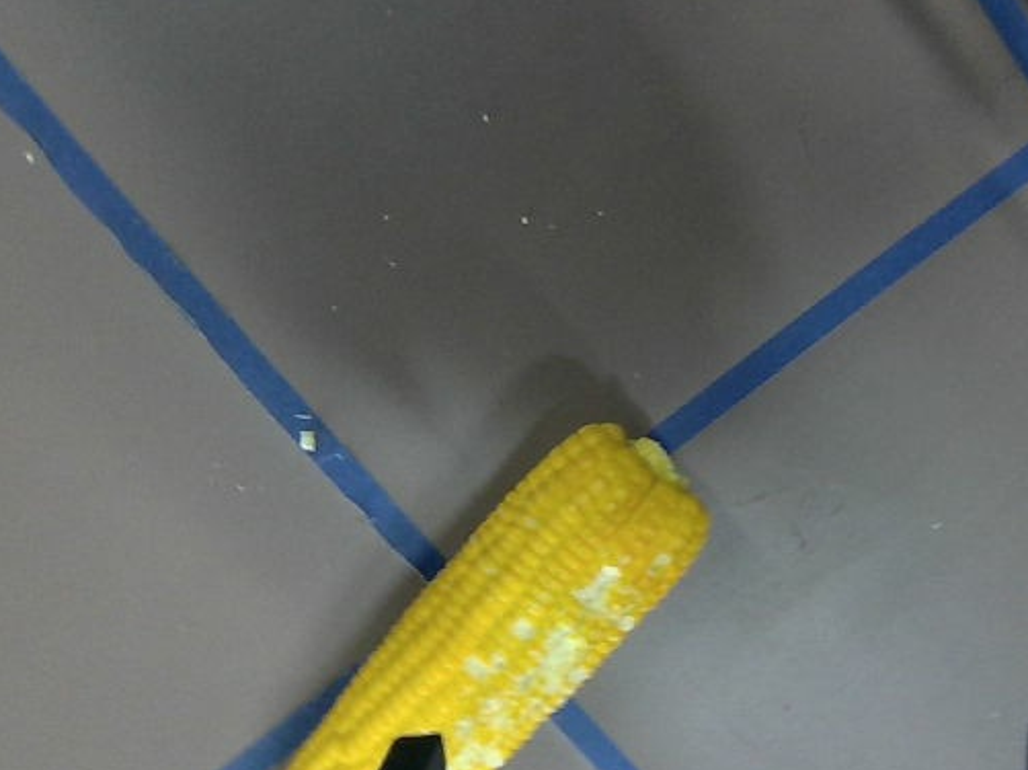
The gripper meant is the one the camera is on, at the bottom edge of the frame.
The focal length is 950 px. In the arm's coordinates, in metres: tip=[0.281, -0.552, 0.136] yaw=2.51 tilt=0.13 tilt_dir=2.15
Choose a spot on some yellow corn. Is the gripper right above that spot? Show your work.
Yellow corn: pixel (589, 543)
Going straight down, the gripper lands at: (660, 566)
Error right in the picture ≈ -0.019 m
Error up in the picture ≈ 0.009 m
Picture right, in the arm's axes = (cos(yaw), sin(yaw)) = (cos(2.51), sin(2.51)) = (-0.807, 0.590)
Picture up, in the arm's axes = (-sin(yaw), cos(yaw)) = (-0.590, -0.807)
Move = error right × picture right + error up × picture up = -0.019 × (-0.807, 0.590) + 0.009 × (-0.590, -0.807) = (0.010, -0.018) m
New position = tip + move = (0.281, -0.552) + (0.010, -0.018) = (0.291, -0.570) m
Distance to move = √(0.010² + (-0.018)²) = 0.021 m
Lined up (within 0.02 m)? 0.021 ≥ 0.02, so no
